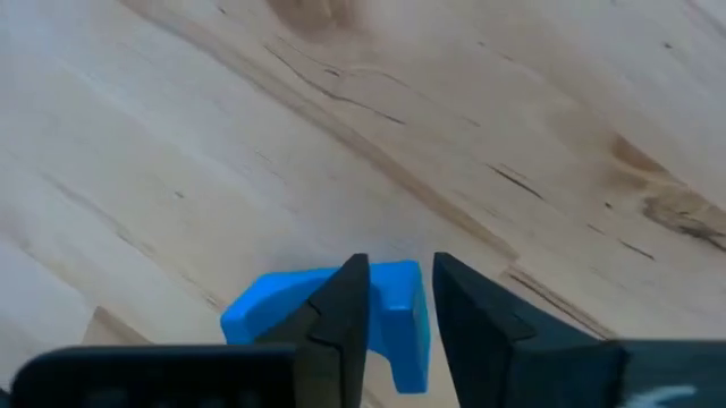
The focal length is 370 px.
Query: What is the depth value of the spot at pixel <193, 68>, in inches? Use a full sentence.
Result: The distance between the lens and the spot at pixel <193, 68> is 4.7 inches.
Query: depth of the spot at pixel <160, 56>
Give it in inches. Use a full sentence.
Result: The spot at pixel <160, 56> has a depth from the camera of 4.7 inches.
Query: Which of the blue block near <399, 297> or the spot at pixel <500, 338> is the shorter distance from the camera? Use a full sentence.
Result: Measured from the camera, the closer of the blue block near <399, 297> and the spot at pixel <500, 338> is the spot at pixel <500, 338>.
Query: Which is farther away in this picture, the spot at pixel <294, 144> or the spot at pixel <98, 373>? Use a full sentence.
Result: Depth comparison of the spot at pixel <294, 144> and the spot at pixel <98, 373>: the farther is the spot at pixel <294, 144>.
